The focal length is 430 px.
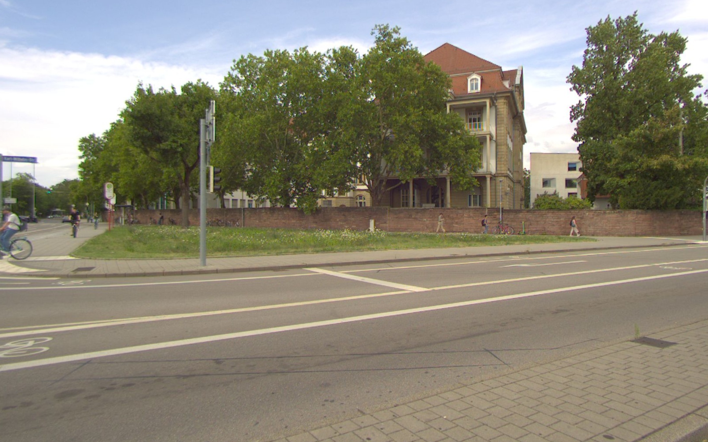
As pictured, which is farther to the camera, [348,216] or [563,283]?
[348,216]

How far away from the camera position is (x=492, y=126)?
1984 inches

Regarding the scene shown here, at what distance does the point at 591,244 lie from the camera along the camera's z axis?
2451 cm

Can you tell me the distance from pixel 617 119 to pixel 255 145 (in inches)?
1544

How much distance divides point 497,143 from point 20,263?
46.5 metres

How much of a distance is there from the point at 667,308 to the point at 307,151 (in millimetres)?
35006

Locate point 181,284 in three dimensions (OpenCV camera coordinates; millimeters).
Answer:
(-4129, 1461, 10386)

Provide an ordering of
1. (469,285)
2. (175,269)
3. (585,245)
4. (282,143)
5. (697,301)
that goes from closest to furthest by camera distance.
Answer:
(697,301) < (469,285) < (175,269) < (585,245) < (282,143)

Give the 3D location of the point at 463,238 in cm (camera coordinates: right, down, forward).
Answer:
(653, 99, 2573)

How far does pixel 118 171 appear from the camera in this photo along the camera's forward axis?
53854mm

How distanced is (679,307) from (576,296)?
1618mm

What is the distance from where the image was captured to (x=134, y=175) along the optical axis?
2275 inches

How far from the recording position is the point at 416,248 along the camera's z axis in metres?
19.7

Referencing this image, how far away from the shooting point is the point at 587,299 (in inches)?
315

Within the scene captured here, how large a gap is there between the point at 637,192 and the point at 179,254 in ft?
128

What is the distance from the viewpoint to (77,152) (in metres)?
64.5

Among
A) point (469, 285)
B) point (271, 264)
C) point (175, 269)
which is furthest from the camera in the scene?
point (271, 264)

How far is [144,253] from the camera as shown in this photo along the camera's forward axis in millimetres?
15662

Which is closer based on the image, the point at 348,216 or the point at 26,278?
the point at 26,278

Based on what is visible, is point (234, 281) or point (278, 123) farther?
point (278, 123)

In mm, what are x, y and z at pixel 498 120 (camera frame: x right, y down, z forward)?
(16756, -11251, 49850)

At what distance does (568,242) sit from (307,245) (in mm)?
15267

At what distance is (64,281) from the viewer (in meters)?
11.0
